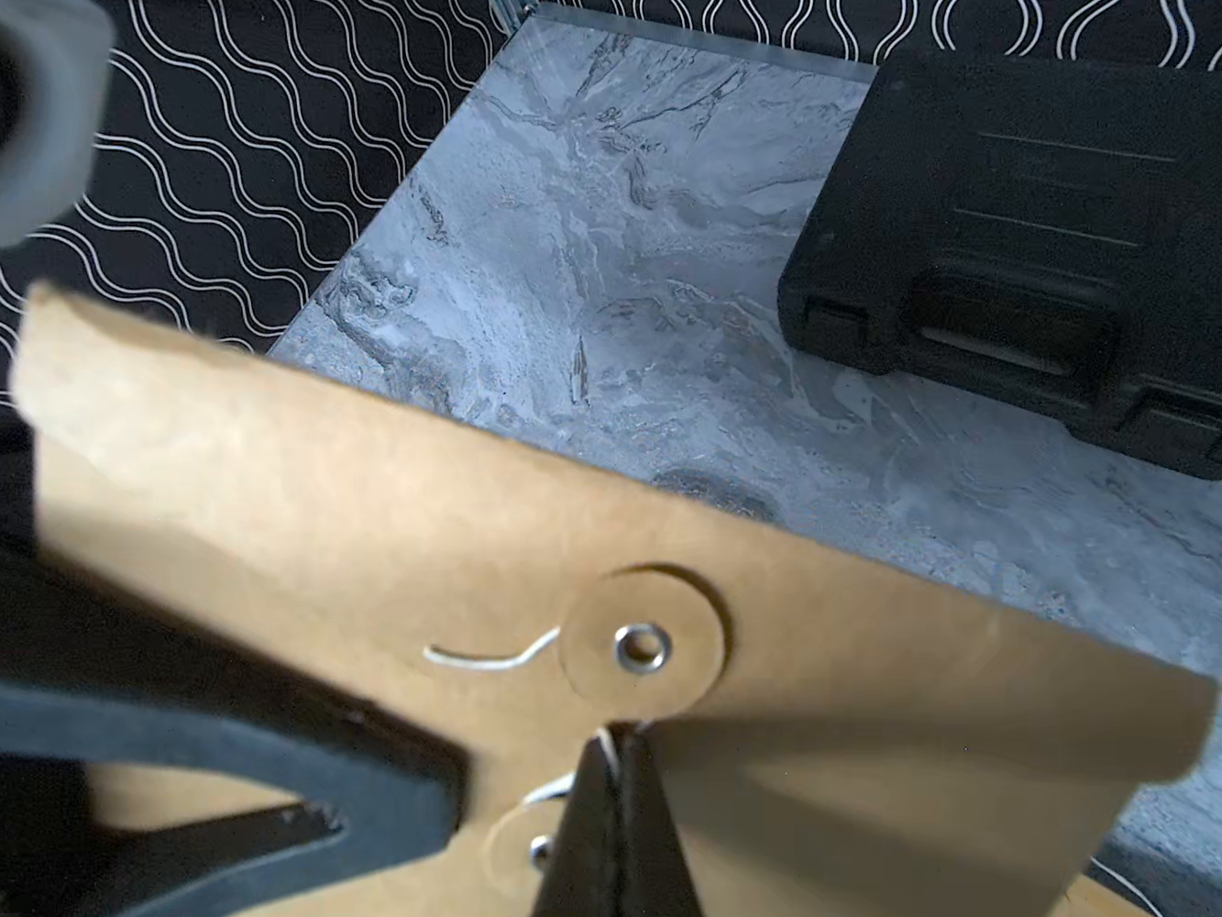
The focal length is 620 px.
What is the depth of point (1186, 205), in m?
0.299
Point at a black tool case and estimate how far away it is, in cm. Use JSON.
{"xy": [1082, 248], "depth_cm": 30.8}
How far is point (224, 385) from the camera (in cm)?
8.0
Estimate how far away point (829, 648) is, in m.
0.086
